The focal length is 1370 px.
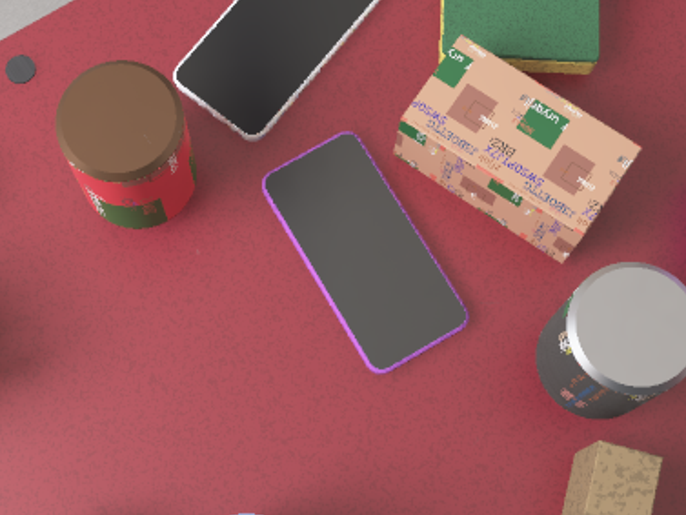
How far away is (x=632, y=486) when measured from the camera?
30.27 inches

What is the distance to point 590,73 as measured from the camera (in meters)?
0.906

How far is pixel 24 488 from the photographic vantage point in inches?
32.66

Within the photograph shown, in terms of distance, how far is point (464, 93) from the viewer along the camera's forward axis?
827 mm

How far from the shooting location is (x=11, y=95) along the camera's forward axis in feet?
2.922

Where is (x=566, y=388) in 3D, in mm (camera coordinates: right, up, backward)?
(129, -76, -806)

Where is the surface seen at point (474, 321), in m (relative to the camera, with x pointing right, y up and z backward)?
(0.082, -0.040, -0.864)

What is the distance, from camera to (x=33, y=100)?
35.05 inches

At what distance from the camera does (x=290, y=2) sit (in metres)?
0.903

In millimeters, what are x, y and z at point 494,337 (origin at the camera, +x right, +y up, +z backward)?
(94, -50, -861)

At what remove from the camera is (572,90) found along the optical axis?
2.962ft

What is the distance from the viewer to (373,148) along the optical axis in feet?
2.917
